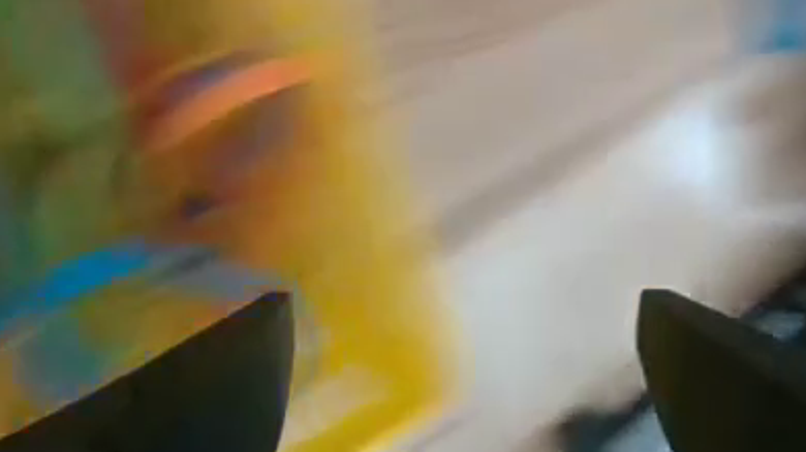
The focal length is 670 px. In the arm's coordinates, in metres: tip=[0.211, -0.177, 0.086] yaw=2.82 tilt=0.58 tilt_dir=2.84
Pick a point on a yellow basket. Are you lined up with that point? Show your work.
Yellow basket: pixel (17, 151)
Where the gripper would land: (258, 172)
Error right in the picture ≈ -0.057 m
Error up in the picture ≈ 0.017 m
Picture right, in the arm's axes = (cos(yaw), sin(yaw)) = (cos(2.82), sin(2.82)) = (-0.949, 0.316)
Picture up, in the arm's axes = (-sin(yaw), cos(yaw)) = (-0.316, -0.949)
Move = error right · picture right + error up · picture up = -0.057 · (-0.949, 0.316) + 0.017 · (-0.316, -0.949) = (0.049, -0.034) m
Goal = tip + move = (0.211, -0.177) + (0.049, -0.034) = (0.260, -0.211) m
Length of the move = √(0.049² + (-0.034)²) = 0.060 m
Lined up (within 0.02 m)? 0.060 ≥ 0.02, so no
